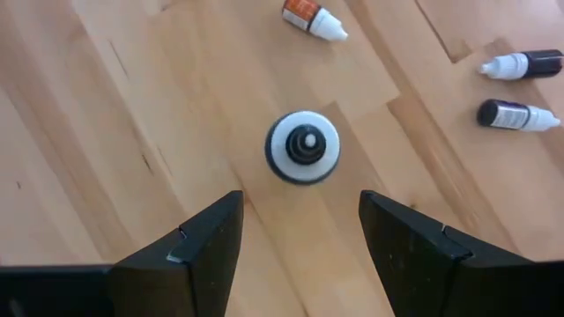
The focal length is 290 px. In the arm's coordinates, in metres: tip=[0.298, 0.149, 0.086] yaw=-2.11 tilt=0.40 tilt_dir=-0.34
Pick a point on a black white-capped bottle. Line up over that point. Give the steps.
Black white-capped bottle: pixel (533, 64)
Going straight down, the gripper lands at: (307, 189)
Offset right in the image ≈ 0.149 m
Offset up in the image ≈ 0.084 m
Image right, in the arm's axes = (cos(yaw), sin(yaw)) = (cos(-2.11), sin(-2.11)) = (-0.513, -0.858)
Image up, in the arm's axes = (-sin(yaw), cos(yaw)) = (0.858, -0.513)
Move = offset right × image right + offset up × image up = 0.149 × (-0.513, -0.858) + 0.084 × (0.858, -0.513) = (-0.004, -0.171) m
Goal = tip + move = (0.298, 0.149) + (-0.004, -0.171) = (0.294, -0.022) m
Length of the move = √((-0.004)² + (-0.171)²) = 0.171 m
Lined up to begin with (within 0.02 m)? 0.171 ≥ 0.02, so no
